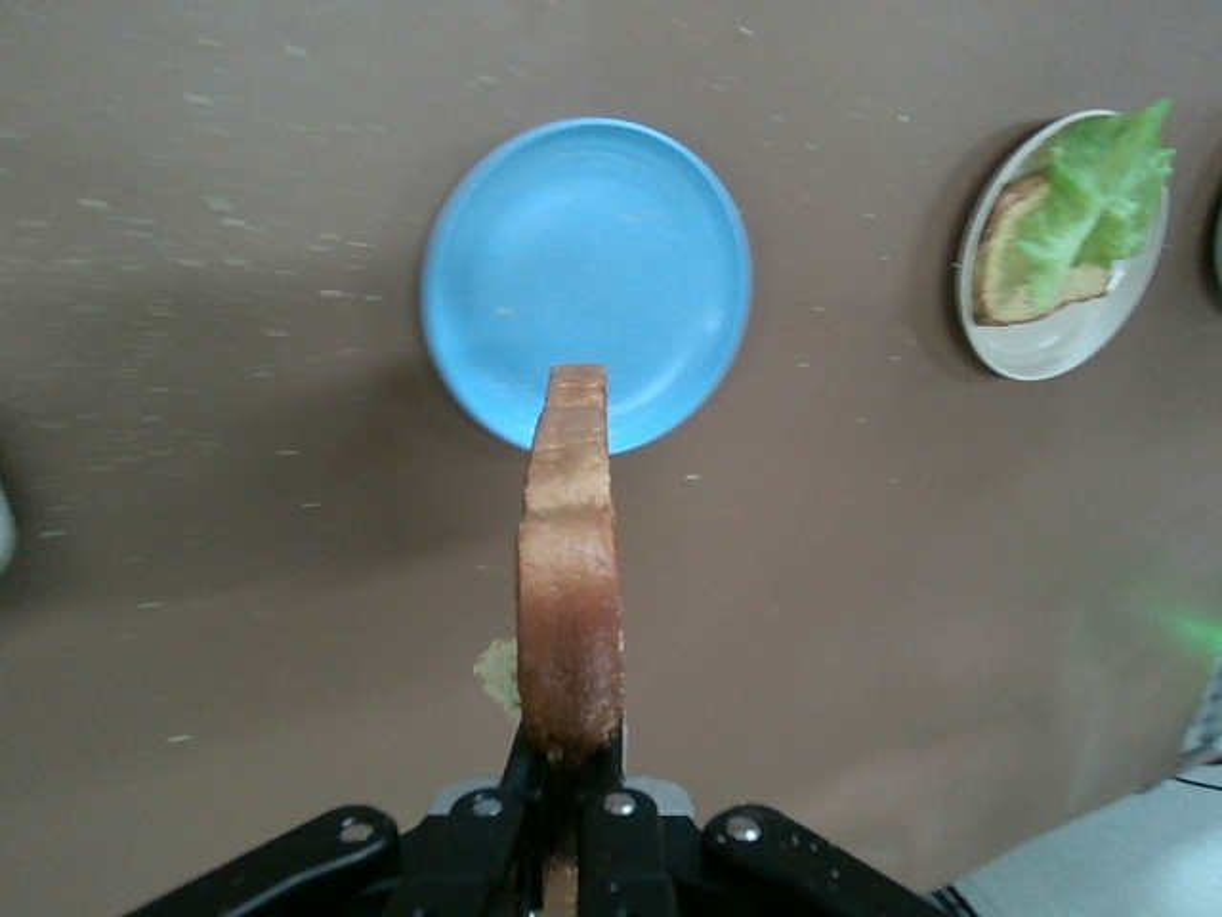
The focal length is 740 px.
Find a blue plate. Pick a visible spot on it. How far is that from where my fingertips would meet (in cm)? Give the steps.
Where the fingertips would meet: pixel (571, 746), depth ≈ 16.4 cm
Blue plate: pixel (583, 285), depth ≈ 45.0 cm
Ahead = object depth - fingertip depth = 45.0 - 16.4 = 28.6 cm
Right of the fingertips ≈ -1.1 cm
Down from the fingertips ≈ -17.2 cm
Distance = √(ahead² + right² + down²) = √(28.6² + (-1.1)² + (-17.2)²) = 33.4 cm
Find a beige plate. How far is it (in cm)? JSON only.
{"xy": [1045, 348], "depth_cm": 60.4}
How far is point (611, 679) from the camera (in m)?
0.131
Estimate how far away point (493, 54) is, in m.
0.390
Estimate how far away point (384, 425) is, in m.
0.446
